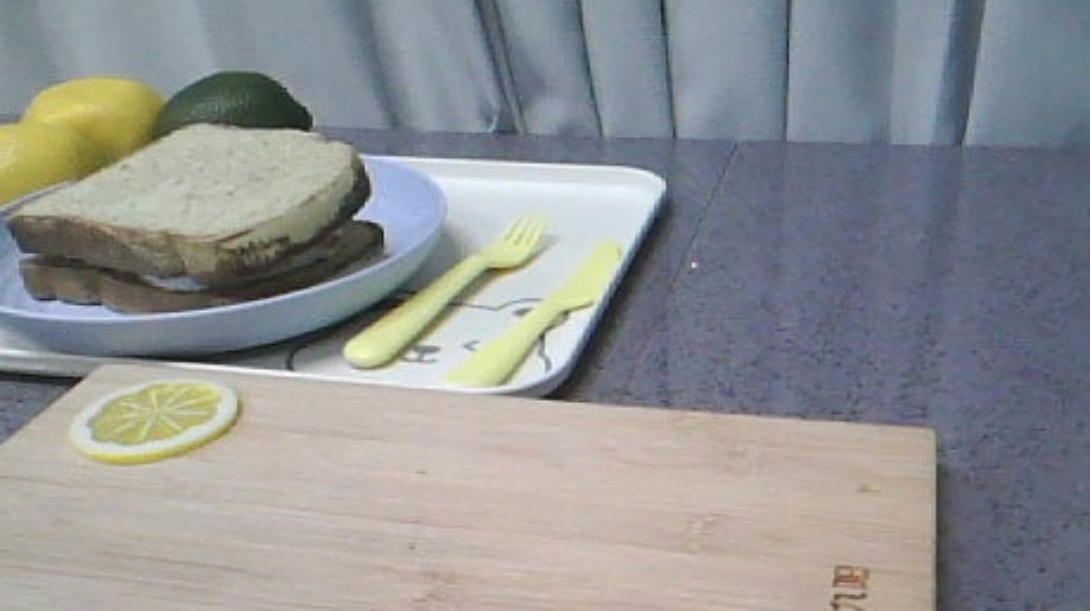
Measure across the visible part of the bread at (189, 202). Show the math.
Physical size ≈ 13.8 cm
Edges: (48, 192), (353, 215)
Size in pixels = √((353 − 48)² + (215 − 192)²) = 306 px
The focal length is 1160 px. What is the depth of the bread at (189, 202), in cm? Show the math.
Depth = focal length × physical size / size in pixels = 1160 × 13.8 / 306 = 52.3 cm
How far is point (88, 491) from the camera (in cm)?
39.5
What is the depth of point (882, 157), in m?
0.702
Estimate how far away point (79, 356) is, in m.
0.487
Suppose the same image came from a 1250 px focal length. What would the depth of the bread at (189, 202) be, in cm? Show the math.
Depth = focal length × physical size / size in pixels = 1250 × 13.8 / 306 = 56.4 cm
